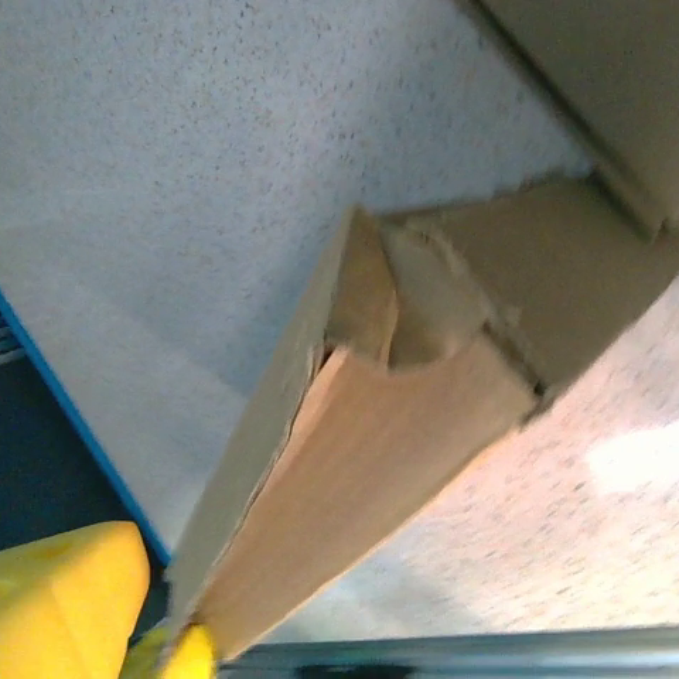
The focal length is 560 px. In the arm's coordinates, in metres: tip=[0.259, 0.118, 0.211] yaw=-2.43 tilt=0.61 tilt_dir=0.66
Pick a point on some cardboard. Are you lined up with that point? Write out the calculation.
Cardboard: at (442, 324)
Going straight down, the gripper lands at: (531, 428)
Gap right in the picture ≈ -0.023 m
Gap up in the picture ≈ 0.021 m
Picture right, in the arm's axes = (cos(yaw), sin(yaw)) = (cos(-2.43), sin(-2.43)) = (-0.757, -0.653)
Picture up, in the arm's axes = (-sin(yaw), cos(yaw)) = (0.653, -0.757)
Move = gap right × picture right + gap up × picture up = -0.023 × (-0.757, -0.653) + 0.021 × (0.653, -0.757) = (0.031, -0.001) m
Goal = tip + move = (0.259, 0.118) + (0.031, -0.001) = (0.290, 0.117) m
Distance to move = √(0.031² + (-0.001)²) = 0.031 m
Lined up (within 0.02 m)? 0.031 ≥ 0.02, so no
